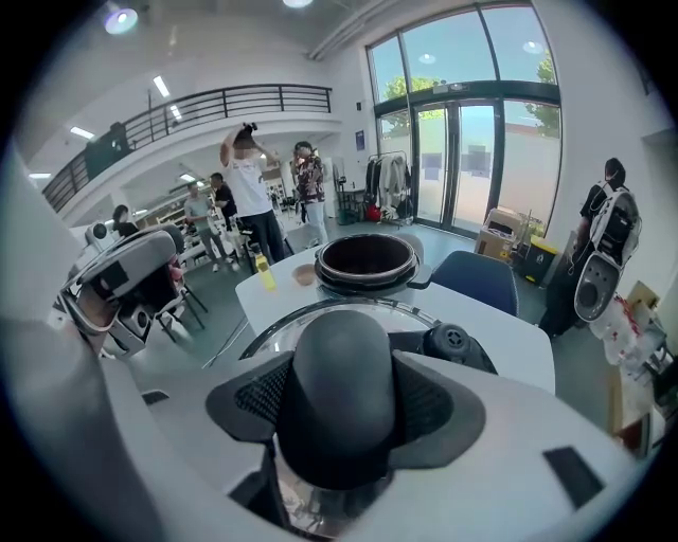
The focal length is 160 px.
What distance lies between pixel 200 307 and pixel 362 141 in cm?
513.5

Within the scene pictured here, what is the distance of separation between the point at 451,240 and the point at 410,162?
2048mm

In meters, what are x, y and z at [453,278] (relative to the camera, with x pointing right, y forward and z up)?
(0.539, 0.684, -0.018)

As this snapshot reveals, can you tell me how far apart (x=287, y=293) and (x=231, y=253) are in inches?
136.28

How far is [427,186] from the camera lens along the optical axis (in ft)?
10.20

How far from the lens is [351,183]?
4.62 meters

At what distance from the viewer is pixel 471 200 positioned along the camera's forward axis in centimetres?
247.1

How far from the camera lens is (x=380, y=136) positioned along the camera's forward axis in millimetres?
3358

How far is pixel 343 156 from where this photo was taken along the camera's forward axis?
4.29 meters

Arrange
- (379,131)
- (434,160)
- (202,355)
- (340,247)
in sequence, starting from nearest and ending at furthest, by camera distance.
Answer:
(340,247) < (202,355) < (434,160) < (379,131)

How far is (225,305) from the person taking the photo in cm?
199.3

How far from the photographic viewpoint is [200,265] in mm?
3410

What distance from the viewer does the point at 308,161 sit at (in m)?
2.05

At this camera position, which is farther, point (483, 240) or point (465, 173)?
point (465, 173)

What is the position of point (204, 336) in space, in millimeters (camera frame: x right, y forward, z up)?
(-1677, 1530, -745)

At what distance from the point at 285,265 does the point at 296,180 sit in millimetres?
1971

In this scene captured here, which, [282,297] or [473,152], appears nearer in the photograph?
[282,297]

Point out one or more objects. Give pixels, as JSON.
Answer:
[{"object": "cooker", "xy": [366, 259]}]
